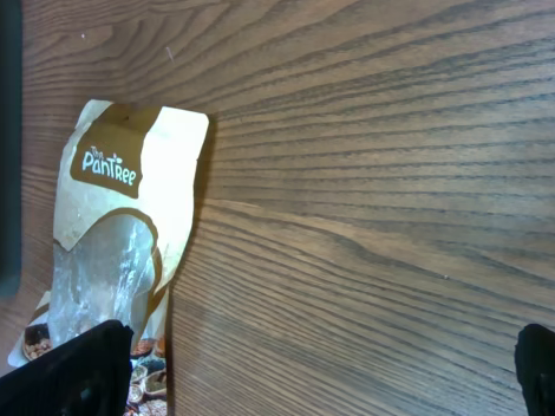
What's the approach-axis offset to the packet from the fingertips? Tell me briefly.
The approach-axis offset between the TCP and the packet is 16.4 centimeters.
Compute the lateral displacement of the packet from the center of the fingertips. Tell me briefly.
Taken left-right from the claw, the packet is located 14.2 centimeters left.
